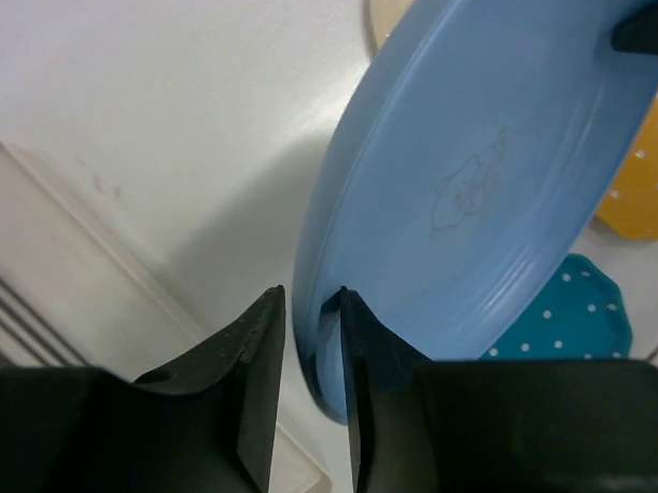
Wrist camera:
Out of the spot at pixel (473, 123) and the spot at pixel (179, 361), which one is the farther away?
the spot at pixel (473, 123)
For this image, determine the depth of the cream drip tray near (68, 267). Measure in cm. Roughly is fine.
32 centimeters
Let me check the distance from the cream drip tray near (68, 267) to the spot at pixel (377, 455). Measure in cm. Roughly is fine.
33 centimeters
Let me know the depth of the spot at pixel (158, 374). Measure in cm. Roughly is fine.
8 centimeters
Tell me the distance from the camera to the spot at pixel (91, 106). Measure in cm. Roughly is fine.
33 centimeters
